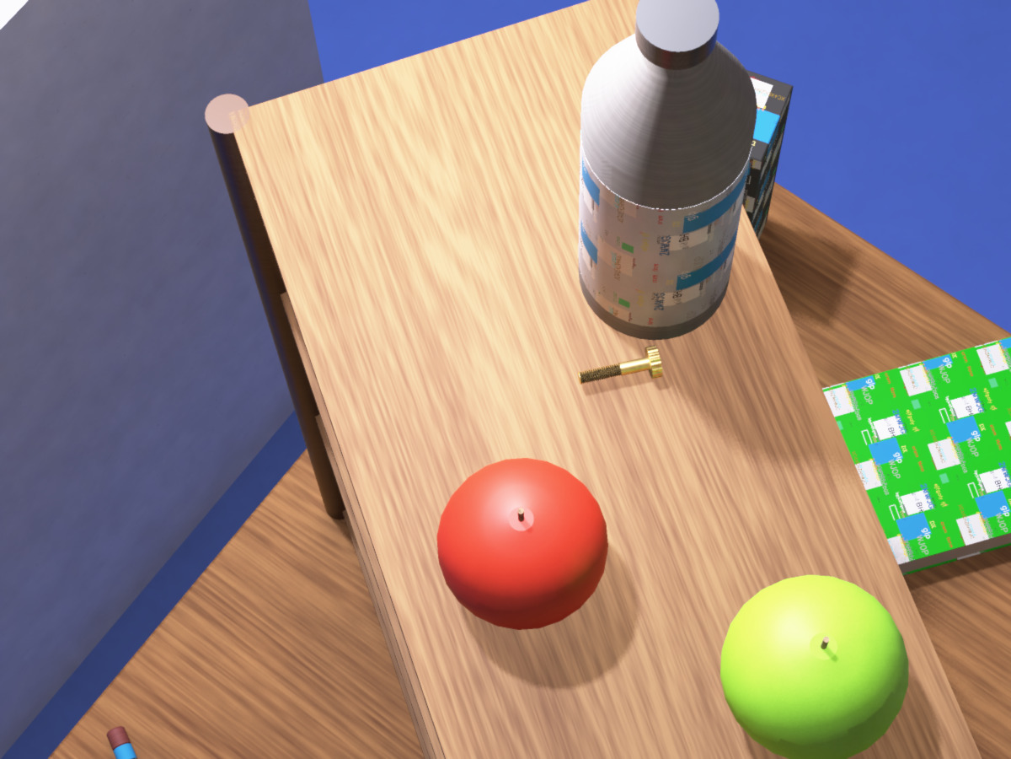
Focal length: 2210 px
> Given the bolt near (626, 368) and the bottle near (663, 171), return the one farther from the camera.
bolt
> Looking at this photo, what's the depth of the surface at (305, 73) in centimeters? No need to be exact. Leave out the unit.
208
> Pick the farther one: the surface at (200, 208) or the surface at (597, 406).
surface at (200, 208)
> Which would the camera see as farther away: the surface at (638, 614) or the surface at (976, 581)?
surface at (976, 581)
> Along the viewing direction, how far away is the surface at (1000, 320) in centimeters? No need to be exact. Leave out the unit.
263
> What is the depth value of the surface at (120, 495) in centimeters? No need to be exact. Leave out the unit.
231
